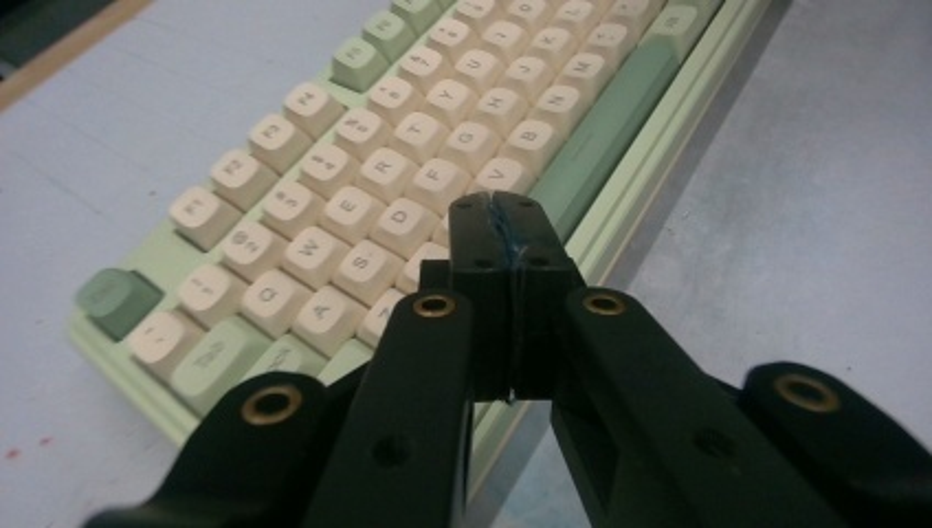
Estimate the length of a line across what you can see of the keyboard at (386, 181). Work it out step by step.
Actual span ~ 25.3 cm
Endpoints: (74, 301), (742, 46)
Span in pixels = sqrt((742 - 74)**2 + (301 - 46)**2) = 715 px
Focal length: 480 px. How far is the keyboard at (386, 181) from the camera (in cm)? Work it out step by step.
Depth = focal length * actual span / span in pixels = 480 * 25.3 / 715 = 17.0 cm
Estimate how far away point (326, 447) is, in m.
0.061
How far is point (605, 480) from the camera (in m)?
0.070
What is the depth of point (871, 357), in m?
0.131
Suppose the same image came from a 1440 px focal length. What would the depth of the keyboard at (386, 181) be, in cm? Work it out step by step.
Depth = focal length * actual span / span in pixels = 1440 * 25.3 / 715 = 51.0 cm
